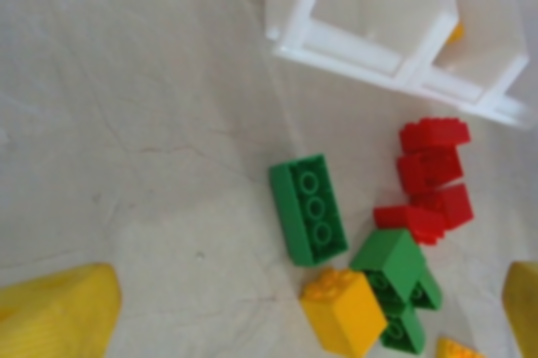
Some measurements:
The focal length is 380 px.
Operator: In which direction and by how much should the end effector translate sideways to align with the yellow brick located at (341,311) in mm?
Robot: From here, 20 mm to the right.
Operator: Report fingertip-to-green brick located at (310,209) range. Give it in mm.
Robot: Around 150 mm to the green brick located at (310,209).
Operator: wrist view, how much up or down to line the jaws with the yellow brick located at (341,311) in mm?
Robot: 113 mm down in the tool frame.
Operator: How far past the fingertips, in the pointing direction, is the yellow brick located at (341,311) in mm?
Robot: 86 mm forward.
